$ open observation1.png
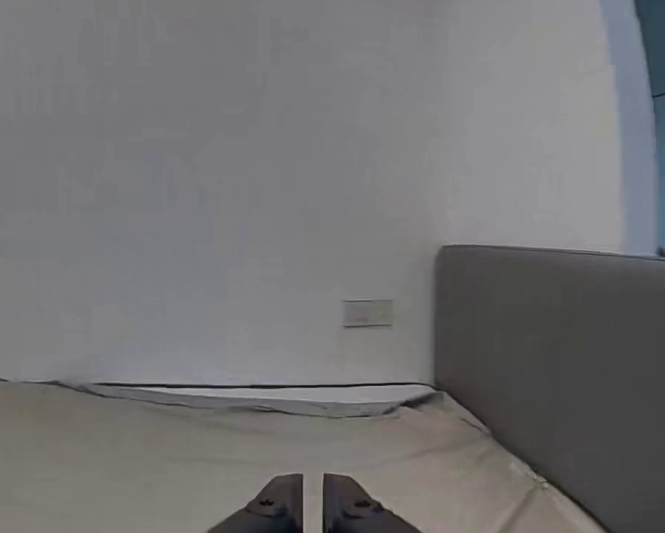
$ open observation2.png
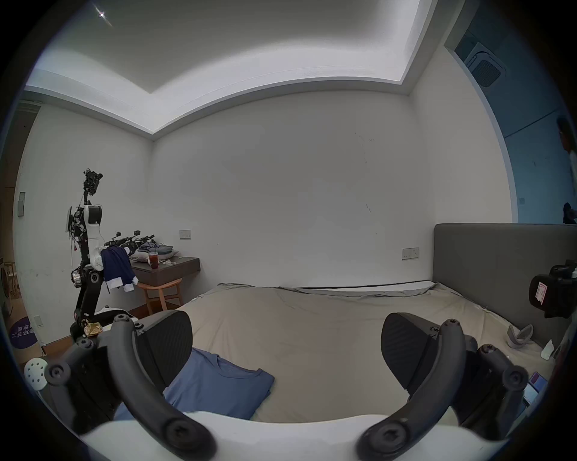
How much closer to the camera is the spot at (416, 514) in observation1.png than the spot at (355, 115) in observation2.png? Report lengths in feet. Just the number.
1.8

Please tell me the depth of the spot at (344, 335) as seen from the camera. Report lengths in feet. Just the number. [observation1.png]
4.8

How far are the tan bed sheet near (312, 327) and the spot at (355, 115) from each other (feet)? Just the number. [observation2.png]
5.6

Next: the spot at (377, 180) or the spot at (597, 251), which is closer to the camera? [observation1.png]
spot at (597, 251)

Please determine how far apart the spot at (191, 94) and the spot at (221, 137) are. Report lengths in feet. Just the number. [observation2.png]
2.7

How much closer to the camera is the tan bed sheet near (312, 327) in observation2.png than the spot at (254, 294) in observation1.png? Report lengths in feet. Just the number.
2.0

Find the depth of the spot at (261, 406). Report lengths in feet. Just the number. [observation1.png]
3.9

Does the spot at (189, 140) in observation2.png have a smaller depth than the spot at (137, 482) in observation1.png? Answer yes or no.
No

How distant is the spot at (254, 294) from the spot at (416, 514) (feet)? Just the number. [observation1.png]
3.0

